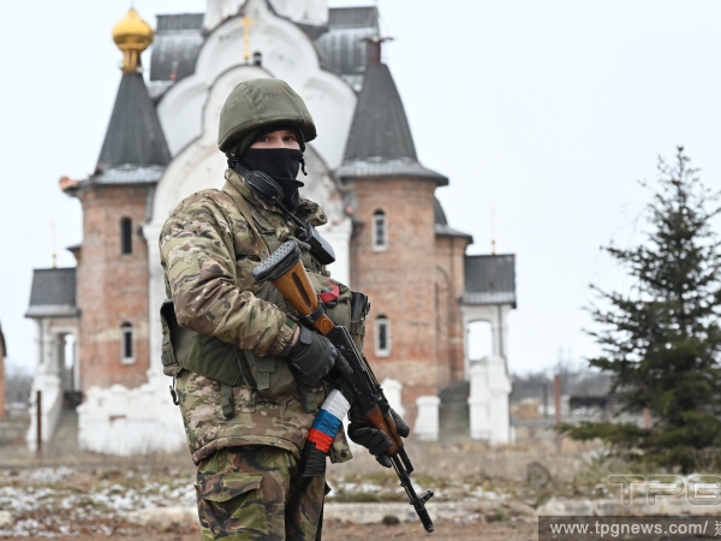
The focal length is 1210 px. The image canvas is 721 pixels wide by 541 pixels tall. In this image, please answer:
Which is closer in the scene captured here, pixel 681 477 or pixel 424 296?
pixel 681 477

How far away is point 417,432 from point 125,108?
42.5 ft

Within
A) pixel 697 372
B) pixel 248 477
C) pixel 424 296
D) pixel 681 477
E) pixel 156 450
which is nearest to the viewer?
pixel 248 477

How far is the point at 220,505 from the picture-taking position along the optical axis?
4.38 metres

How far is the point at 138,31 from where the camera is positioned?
36.5m

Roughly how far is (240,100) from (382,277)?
97.5ft

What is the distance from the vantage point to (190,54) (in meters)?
40.2

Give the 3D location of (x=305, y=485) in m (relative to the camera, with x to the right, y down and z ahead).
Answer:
(-0.21, 0.82, 4.64)

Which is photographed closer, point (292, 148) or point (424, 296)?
point (292, 148)

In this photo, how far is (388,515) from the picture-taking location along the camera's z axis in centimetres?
1100

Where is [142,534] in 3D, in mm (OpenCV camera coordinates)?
(-1955, 2364, 10841)

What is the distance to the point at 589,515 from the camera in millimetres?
10488

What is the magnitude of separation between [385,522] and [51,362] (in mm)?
29731

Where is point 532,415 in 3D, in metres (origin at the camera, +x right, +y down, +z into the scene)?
(6.67, 5.60, 46.65)

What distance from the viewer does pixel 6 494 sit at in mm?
12735

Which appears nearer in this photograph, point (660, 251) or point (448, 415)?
point (660, 251)

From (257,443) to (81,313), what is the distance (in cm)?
3272

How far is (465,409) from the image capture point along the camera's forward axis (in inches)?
1390

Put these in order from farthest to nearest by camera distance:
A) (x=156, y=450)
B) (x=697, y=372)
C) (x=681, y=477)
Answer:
(x=156, y=450)
(x=697, y=372)
(x=681, y=477)

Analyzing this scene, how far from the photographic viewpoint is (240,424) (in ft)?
14.4

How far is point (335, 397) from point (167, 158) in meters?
32.7

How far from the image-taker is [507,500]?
464 inches

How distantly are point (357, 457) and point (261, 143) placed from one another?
15.8 metres
